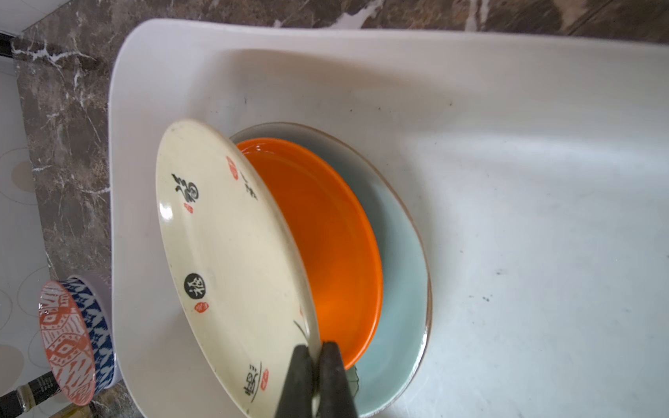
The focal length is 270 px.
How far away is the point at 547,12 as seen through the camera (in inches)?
4.80

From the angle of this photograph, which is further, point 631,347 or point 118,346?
point 118,346

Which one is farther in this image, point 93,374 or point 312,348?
point 93,374

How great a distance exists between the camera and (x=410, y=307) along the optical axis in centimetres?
14.7

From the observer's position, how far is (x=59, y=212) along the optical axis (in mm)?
404

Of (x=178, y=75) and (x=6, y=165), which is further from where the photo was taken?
(x=6, y=165)

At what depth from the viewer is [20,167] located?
1.522ft

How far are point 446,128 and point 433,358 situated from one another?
0.418 feet

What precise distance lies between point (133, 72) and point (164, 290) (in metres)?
0.164

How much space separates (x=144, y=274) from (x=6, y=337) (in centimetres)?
57.1

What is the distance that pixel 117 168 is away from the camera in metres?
0.166

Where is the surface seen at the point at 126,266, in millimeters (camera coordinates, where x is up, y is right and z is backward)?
(-41, -157, -189)

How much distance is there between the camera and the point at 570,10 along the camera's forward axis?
11.9 cm

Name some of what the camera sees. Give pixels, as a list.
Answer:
- orange dish [328, 239]

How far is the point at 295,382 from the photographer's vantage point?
0.073 m

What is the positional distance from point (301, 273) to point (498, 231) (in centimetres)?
11.0

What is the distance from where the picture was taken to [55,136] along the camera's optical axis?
369 mm

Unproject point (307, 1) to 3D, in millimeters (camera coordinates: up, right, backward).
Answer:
(126, -18, -170)
